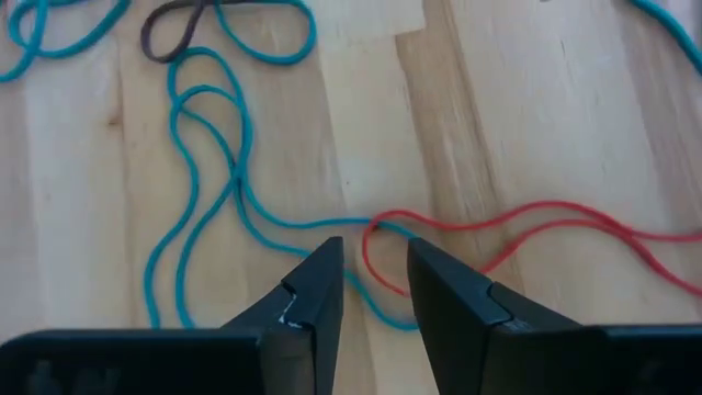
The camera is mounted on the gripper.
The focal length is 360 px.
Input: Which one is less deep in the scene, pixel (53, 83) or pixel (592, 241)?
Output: pixel (592, 241)
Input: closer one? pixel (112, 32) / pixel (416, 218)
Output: pixel (416, 218)
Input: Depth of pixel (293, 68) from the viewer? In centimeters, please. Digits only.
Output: 14.3
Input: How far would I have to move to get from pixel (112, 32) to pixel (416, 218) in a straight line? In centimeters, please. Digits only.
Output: 15.3
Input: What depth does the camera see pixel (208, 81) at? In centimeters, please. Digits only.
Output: 14.7
